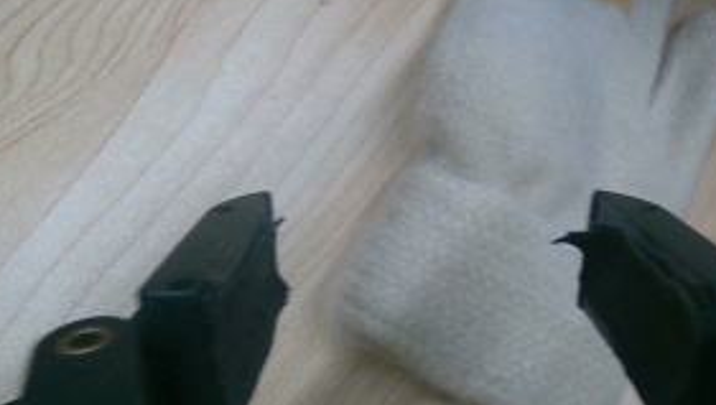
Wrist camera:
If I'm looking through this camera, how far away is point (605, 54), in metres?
0.172
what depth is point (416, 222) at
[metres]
0.136
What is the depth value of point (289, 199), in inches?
6.1
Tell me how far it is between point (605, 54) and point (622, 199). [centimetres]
9.1
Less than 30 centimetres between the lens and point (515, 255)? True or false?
true
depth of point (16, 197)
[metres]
0.148
